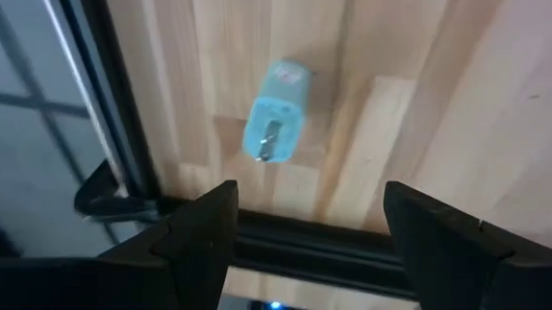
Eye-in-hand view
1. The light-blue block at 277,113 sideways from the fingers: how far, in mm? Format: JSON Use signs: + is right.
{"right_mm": -14}
